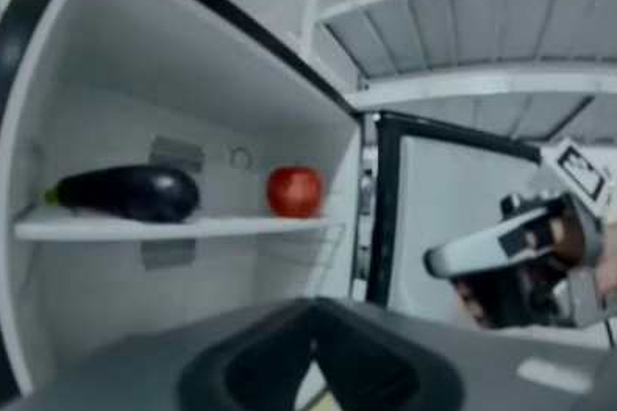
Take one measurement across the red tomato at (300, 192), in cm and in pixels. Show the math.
Real span ≈ 7.0 cm
Endpoints: (266, 192), (320, 192)
Apparent span = 320 − 266 = 54 px
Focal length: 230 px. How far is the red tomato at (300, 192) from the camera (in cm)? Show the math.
Depth = focal length × real span ÷ apparent span = 230 × 7.0 ÷ 54 = 29.8 cm
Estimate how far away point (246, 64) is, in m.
0.205
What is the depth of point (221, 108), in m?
0.313
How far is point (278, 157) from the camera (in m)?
0.446
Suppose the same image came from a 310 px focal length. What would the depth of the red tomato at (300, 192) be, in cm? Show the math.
Depth = focal length × real span ÷ apparent span = 310 × 7.0 ÷ 54 = 40.2 cm
